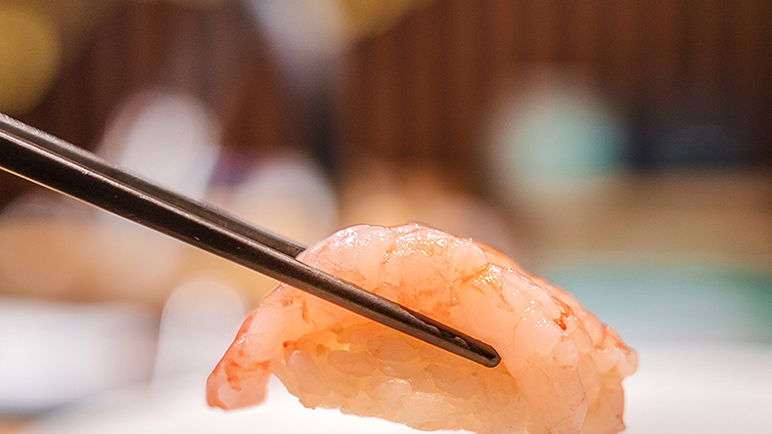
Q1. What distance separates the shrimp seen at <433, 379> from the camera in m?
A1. Approximately 0.215 m.

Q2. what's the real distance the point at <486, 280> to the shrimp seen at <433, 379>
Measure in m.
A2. Approximately 0.017 m.

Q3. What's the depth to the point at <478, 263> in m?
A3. Approximately 0.214 m.

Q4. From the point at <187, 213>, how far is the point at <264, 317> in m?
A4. Approximately 0.024 m.

